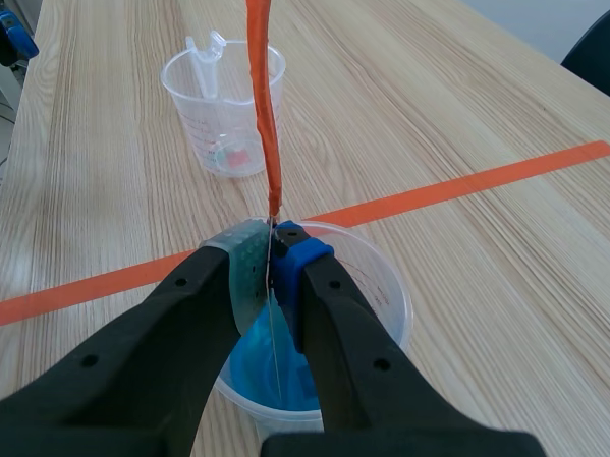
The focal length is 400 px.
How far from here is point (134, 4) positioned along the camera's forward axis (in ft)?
1.965

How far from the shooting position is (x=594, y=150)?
14.20 inches

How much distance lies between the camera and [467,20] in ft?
1.764

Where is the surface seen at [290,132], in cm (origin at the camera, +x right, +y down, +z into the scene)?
(-1.4, -9.4, 39.2)

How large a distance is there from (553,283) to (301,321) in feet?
0.798

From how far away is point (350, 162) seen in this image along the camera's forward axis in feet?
1.187

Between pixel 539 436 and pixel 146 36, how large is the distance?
0.597m

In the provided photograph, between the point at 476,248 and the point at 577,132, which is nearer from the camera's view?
the point at 476,248

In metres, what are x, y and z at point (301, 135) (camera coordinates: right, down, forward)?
(-0.003, -0.090, 0.389)

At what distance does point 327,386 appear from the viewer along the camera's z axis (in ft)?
0.268

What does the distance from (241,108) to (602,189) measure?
0.997 ft

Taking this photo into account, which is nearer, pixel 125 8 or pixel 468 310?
pixel 468 310

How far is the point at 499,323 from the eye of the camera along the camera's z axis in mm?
257

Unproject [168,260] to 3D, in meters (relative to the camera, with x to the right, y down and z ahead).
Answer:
(-0.103, 0.024, 0.300)

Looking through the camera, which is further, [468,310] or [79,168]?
[79,168]

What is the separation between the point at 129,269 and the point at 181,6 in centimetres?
46.9

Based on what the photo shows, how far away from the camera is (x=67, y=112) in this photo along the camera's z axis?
1.402ft

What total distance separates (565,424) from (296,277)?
21.0 centimetres

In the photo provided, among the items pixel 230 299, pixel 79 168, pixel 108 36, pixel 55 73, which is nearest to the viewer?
pixel 230 299

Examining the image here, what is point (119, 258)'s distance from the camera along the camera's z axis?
0.302 metres

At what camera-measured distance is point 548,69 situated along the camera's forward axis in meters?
0.449

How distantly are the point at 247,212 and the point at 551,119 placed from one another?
1.030ft

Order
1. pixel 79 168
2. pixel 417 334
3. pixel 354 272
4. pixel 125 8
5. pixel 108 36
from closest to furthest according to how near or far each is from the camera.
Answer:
pixel 417 334
pixel 354 272
pixel 79 168
pixel 108 36
pixel 125 8
